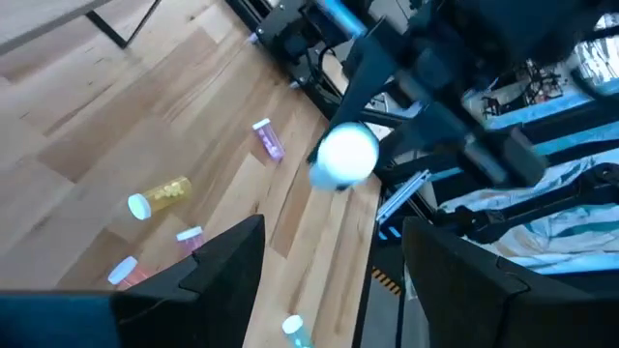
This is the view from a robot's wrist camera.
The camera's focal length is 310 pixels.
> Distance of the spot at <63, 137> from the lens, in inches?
11.6 in
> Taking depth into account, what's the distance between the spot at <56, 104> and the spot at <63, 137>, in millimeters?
33 mm
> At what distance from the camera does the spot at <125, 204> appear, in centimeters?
31.9 cm
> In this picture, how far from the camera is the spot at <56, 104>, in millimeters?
297 mm
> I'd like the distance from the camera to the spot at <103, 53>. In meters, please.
0.342 m
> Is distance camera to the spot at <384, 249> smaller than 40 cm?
no
